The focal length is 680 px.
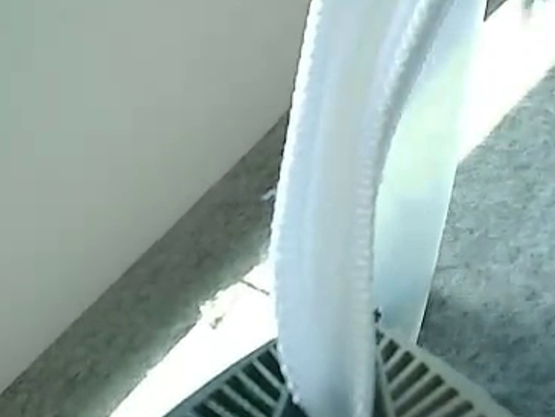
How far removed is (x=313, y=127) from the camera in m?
0.107

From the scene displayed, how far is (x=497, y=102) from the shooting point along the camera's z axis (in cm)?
38.6

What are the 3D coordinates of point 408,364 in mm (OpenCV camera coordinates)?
(22, 26, 112)

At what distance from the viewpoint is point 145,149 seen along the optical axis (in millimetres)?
502

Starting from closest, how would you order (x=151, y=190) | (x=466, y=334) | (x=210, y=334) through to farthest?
(x=466, y=334), (x=210, y=334), (x=151, y=190)

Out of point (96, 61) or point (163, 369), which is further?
point (96, 61)

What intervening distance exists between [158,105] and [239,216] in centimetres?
10.5

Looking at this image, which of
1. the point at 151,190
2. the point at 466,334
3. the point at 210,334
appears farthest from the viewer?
the point at 151,190

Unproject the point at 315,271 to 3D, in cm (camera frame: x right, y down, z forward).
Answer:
(0.6, 1.0, 10.8)

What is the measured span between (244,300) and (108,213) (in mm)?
157

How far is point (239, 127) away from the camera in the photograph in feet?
1.744

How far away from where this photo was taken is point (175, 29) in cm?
48.9

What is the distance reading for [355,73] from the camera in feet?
0.355

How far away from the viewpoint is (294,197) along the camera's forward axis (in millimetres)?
108

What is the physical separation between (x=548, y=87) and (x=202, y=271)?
232 millimetres

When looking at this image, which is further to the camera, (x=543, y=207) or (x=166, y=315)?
(x=166, y=315)

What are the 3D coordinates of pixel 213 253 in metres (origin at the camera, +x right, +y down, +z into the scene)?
(-0.040, 0.029, 0.444)

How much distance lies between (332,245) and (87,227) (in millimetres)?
415

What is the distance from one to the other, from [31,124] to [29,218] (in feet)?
0.206

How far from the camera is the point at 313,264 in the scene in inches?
4.23

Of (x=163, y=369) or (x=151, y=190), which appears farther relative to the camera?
(x=151, y=190)

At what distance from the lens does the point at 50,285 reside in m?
0.497

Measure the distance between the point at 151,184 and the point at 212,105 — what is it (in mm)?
73
